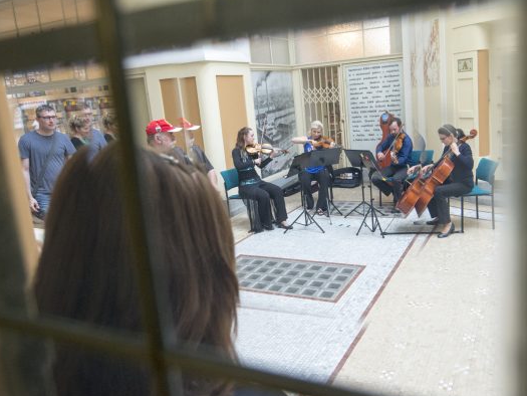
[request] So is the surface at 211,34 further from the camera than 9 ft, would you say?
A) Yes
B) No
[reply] A) Yes
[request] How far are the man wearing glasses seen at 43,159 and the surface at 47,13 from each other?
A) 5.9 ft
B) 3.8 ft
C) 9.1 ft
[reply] B) 3.8 ft
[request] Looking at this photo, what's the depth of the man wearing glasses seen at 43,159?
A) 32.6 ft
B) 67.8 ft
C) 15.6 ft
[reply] C) 15.6 ft
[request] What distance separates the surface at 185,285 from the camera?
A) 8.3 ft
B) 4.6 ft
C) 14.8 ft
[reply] C) 14.8 ft
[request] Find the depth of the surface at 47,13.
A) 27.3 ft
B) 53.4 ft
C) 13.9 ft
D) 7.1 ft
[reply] C) 13.9 ft
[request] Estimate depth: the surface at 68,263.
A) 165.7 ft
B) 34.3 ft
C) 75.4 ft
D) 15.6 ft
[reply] D) 15.6 ft
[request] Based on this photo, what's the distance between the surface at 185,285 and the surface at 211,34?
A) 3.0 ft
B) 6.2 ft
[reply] B) 6.2 ft
